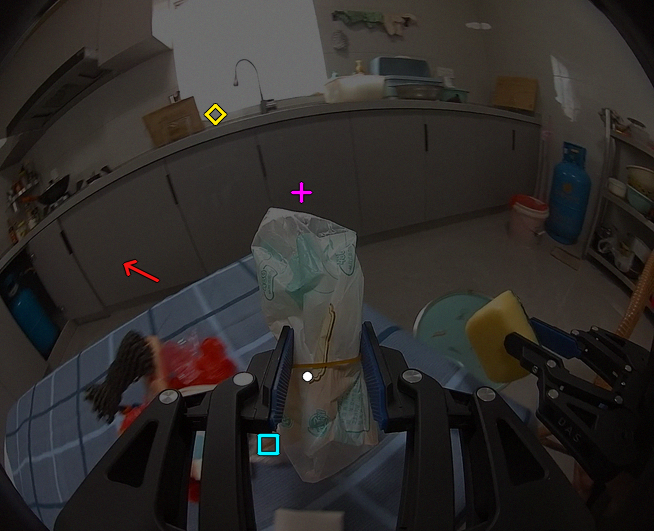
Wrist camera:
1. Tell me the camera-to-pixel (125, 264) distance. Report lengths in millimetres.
Around 1052 mm.
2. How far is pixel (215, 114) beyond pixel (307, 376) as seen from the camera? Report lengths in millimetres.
Around 1136 mm.
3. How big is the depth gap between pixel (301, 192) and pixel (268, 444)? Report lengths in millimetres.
Around 962 mm.
